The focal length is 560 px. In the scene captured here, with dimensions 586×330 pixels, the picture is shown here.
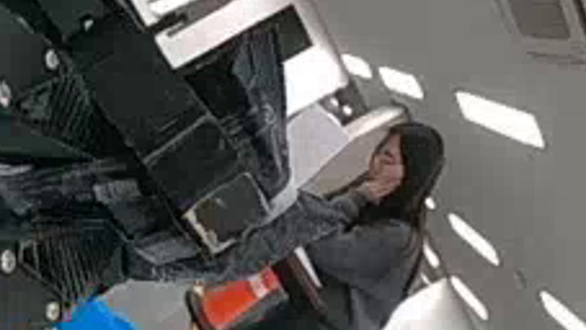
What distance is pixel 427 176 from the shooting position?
5.125 feet

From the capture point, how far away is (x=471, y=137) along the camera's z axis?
5134 millimetres

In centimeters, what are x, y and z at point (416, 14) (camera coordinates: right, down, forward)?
(107.7, -131.4, 489.4)

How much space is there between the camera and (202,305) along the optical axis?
361.7 cm

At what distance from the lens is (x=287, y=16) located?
7.206 meters

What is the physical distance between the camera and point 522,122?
13.460ft

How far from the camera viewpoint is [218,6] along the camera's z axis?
6.867 metres

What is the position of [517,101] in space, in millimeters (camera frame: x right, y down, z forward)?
(1622, -456, 4041)

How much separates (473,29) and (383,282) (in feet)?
10.096

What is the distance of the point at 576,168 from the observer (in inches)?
147.13

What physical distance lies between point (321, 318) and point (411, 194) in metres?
0.429

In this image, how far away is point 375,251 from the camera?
5.062ft

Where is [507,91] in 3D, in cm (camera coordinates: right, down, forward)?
(158.2, -54.3, 413.4)

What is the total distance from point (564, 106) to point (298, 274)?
9.463ft

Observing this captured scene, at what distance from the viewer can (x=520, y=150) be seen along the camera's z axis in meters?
4.381
